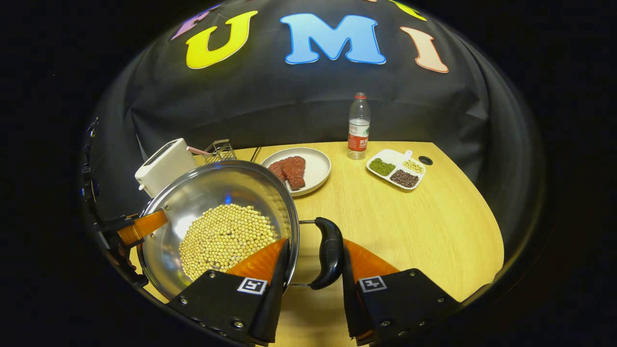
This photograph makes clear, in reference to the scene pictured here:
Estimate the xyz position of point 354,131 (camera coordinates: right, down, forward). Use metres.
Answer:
(0.125, -0.144, 0.403)

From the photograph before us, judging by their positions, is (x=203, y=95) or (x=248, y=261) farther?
(x=203, y=95)

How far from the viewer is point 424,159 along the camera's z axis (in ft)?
1.34

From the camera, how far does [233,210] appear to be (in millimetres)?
222

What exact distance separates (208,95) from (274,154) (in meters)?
0.41

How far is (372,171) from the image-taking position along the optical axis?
38.2cm

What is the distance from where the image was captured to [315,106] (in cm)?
47.2

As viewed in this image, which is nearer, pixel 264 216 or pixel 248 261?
pixel 248 261

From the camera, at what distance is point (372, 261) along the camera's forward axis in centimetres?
8.5

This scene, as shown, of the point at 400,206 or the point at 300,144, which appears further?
the point at 300,144

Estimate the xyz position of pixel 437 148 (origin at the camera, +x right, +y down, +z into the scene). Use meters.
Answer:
(0.517, -0.130, 0.453)

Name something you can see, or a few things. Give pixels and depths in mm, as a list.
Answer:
- counter (424, 226): 241 mm

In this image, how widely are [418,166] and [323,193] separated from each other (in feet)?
0.97

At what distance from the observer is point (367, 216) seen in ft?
0.96

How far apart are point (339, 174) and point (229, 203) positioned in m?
0.28

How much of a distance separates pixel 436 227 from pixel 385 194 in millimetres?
156

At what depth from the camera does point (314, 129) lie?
0.53 m

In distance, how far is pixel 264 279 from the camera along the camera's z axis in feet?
0.23
